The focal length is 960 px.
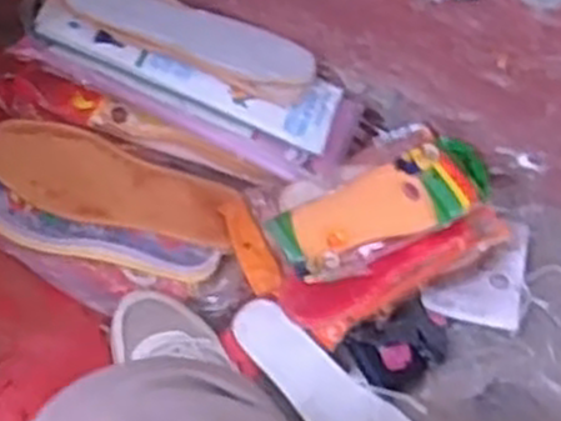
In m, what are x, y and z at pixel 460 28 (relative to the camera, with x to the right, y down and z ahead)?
(0.150, -0.154, 0.819)

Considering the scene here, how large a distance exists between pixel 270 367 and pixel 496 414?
7.75 inches

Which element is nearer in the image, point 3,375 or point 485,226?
point 3,375

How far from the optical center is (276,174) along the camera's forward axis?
877 mm

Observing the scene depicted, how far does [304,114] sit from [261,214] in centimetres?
9.9

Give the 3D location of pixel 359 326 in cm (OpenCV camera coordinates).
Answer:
(6.8, 10.2, 87.7)

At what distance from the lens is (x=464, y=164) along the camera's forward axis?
0.901 metres

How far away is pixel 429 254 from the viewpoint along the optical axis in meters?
0.874

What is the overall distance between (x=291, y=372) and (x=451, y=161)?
24.0 cm

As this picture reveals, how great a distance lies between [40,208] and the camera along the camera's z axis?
0.851m

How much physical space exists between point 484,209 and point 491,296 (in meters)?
0.079

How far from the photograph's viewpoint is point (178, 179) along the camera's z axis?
2.830ft

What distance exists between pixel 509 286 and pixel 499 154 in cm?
12.5

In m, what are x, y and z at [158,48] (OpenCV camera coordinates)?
(-0.110, -0.146, 0.846)

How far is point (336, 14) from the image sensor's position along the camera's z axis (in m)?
0.849

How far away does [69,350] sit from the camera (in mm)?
837

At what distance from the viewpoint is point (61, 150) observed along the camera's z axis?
2.827 feet

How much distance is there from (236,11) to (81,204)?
0.745 feet

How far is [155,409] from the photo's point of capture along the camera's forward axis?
0.367 meters
